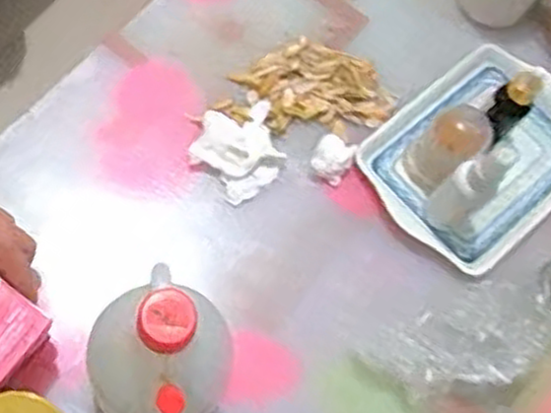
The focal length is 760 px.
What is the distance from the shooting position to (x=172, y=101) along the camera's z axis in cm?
63.9

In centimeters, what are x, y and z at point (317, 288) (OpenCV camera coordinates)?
(3.2, 6.3, 59.9)

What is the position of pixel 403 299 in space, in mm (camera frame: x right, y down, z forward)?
(97, 71, 599)

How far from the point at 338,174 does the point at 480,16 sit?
8.70 inches

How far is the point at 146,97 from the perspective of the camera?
0.636 meters

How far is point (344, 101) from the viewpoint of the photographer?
2.161ft

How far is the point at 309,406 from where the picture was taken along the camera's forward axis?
22.39 inches

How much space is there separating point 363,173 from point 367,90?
0.079 m

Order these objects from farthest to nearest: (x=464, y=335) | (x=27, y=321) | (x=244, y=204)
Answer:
(x=244, y=204), (x=464, y=335), (x=27, y=321)

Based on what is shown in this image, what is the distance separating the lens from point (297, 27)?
0.686 metres

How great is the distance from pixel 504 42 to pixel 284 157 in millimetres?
238

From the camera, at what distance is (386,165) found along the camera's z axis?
649 millimetres

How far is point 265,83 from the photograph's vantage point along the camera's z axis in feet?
2.156

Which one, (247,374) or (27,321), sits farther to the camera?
(247,374)

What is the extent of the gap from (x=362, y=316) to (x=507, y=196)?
0.571ft

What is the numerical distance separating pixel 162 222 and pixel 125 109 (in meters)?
0.104

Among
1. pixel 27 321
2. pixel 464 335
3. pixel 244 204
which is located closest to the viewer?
pixel 27 321

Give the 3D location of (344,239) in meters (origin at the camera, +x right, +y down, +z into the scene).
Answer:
(0.054, 0.026, 0.619)

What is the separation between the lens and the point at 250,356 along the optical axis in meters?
0.571

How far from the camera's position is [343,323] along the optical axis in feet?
1.931

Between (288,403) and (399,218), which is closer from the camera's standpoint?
(288,403)

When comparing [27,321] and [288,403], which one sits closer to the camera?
[27,321]

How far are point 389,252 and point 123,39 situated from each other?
11.36 inches
